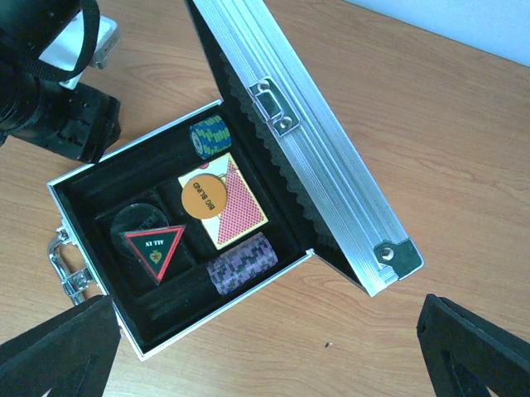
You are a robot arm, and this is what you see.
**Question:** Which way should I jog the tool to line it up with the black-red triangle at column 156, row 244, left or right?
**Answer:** Left

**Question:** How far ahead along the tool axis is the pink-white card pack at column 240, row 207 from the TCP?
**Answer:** About 24.9 cm

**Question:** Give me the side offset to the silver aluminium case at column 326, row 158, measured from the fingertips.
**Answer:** Right 2.7 cm

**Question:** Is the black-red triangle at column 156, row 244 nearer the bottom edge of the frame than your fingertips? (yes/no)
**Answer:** No

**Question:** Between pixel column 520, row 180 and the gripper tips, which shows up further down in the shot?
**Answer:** The gripper tips

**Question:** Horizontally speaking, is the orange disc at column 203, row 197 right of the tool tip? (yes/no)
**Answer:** No

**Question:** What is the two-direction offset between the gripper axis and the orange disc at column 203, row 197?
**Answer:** Left 7.3 cm and down 8.1 cm

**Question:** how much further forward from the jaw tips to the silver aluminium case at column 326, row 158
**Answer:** About 7.7 cm

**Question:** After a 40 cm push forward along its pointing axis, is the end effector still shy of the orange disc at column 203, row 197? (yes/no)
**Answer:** No

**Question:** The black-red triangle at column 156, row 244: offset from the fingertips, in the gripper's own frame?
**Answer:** Left 12.3 cm, down 12.4 cm and forward 21.9 cm

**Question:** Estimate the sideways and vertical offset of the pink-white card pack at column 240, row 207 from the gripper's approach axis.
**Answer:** Left 3.3 cm and down 9.4 cm

